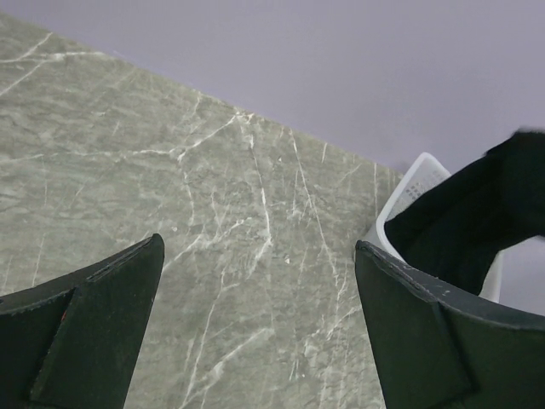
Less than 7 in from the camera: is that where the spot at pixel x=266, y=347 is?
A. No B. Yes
A.
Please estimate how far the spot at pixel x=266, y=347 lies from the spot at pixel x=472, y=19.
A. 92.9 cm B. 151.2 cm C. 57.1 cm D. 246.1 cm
C.
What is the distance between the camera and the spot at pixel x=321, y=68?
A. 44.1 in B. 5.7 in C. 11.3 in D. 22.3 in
D.
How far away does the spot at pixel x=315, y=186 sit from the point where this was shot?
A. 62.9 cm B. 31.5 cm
A.
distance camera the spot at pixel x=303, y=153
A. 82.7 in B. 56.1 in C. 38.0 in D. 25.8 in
D.
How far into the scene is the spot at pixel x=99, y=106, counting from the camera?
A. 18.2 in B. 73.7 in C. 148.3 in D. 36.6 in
A.
